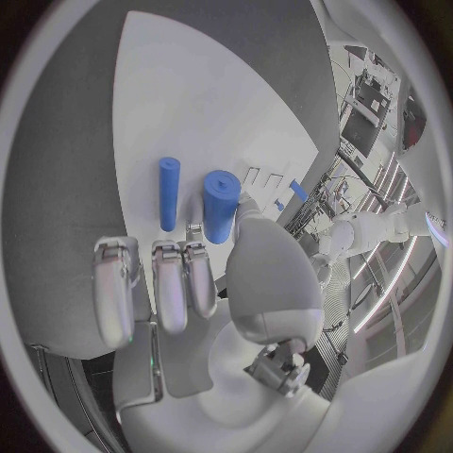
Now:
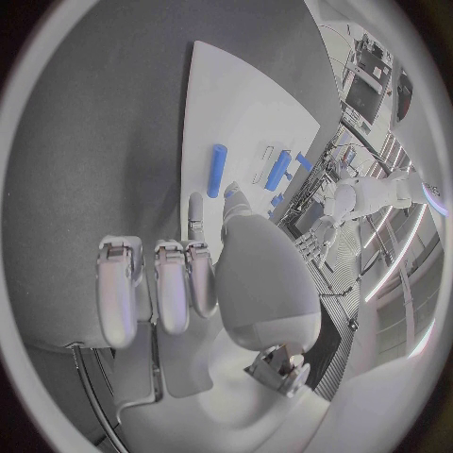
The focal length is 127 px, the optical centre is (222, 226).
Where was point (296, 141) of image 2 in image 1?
[291, 166]
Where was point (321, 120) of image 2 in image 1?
[319, 146]
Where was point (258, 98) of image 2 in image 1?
[239, 96]
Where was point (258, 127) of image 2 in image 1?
[239, 138]
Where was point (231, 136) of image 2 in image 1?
[197, 144]
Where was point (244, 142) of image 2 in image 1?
[219, 157]
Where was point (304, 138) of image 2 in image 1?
[300, 164]
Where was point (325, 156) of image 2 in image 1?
[319, 187]
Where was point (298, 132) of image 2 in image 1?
[294, 155]
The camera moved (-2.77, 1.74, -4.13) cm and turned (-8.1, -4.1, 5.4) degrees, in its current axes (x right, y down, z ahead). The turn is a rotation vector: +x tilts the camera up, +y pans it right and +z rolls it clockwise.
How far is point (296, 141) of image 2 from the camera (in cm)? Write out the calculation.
Match in image 1: (291, 166)
Lens distortion: too large to triangulate
Depth by eye ≈ 21.8 cm
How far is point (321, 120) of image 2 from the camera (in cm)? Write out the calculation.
Match in image 1: (319, 146)
Lens distortion: too large to triangulate
Depth by eye ≈ 24.8 cm
